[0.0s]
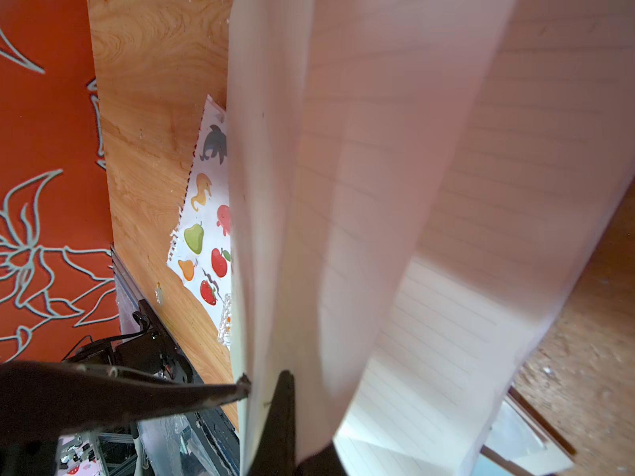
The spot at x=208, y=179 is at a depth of 24 centimeters.
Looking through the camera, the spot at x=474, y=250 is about 12 centimeters away.
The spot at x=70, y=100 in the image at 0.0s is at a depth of 46 centimeters.
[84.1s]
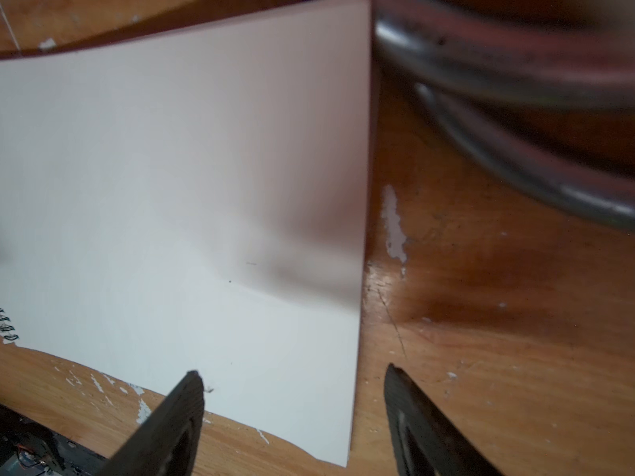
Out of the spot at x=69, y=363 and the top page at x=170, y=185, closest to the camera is the top page at x=170, y=185.
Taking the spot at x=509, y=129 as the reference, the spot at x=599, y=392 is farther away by 3 centimeters.
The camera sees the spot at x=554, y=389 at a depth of 11 centimeters.
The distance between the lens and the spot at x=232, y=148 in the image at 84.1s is 10 centimeters.
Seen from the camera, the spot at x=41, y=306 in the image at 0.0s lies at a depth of 53 centimeters.
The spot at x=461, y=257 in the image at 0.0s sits 12 centimeters from the camera.
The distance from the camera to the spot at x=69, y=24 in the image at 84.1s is 10 centimeters.
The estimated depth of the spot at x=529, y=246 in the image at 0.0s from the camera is 11 centimeters.
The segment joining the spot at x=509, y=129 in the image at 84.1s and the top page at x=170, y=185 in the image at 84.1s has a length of 12 centimeters.
